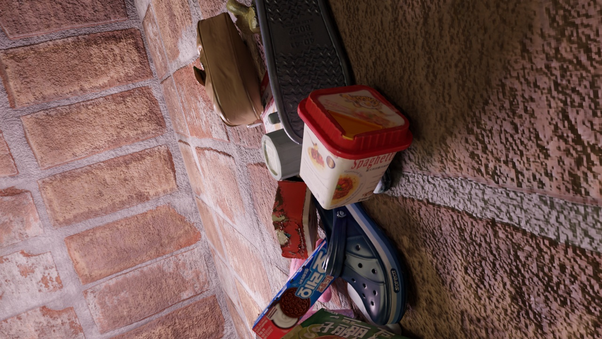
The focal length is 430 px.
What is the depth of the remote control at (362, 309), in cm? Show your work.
Edges: (347, 290), (401, 335)
True size parallel to the image plane ≈ 11.9 cm
Size in the image = √((401 − 347)² + (335 − 290)²) = 70 px
Distance from the camera = focal length × true size ÷ size in the image = 430 × 11.9 ÷ 70 = 73.1 cm
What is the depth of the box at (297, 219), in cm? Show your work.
Edges: (293, 180), (295, 258)
True size parallel to the image plane ≈ 14.4 cm
Size in the image = √((295 − 293)² + (258 − 180)²) = 78 px
Distance from the camera = focal length × true size ÷ size in the image = 430 × 14.4 ÷ 78 = 79.4 cm
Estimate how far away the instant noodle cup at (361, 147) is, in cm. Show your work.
Edges: (354, 85), (354, 203)
True size parallel to the image plane ≈ 14.6 cm
Size in the image = 203 − 85 = 118 px
Distance from the camera = focal length × true size ÷ size in the image = 430 × 14.6 ÷ 118 = 53.2 cm
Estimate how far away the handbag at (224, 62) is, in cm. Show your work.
Edges: (207, 18), (244, 124)
True size parallel to the image plane ≈ 20.9 cm
Size in the image = √((244 − 207)² + (124 − 18)²) = 112 px
Distance from the camera = focal length × true size ÷ size in the image = 430 × 20.9 ÷ 112 = 80.2 cm
